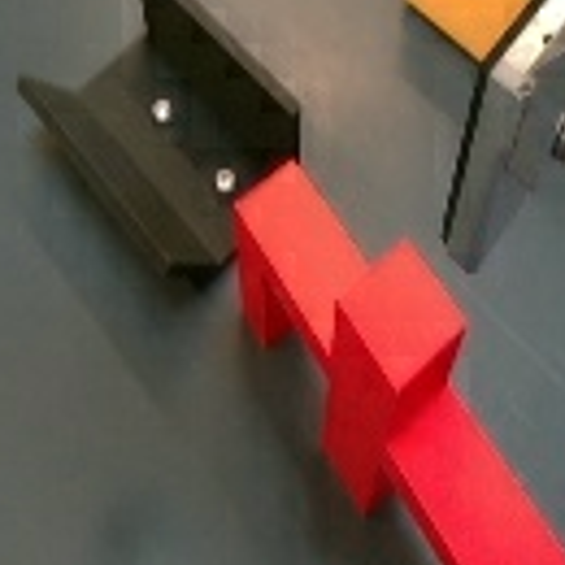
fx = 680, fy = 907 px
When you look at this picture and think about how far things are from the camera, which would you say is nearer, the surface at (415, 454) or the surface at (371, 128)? the surface at (415, 454)
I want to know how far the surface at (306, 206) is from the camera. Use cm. 27.3 cm
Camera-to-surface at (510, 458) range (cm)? 30.4 cm
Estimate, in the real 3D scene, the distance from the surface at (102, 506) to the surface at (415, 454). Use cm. 14.0 cm
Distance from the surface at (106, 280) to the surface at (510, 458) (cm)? 20.0 cm
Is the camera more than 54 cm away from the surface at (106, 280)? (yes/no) no
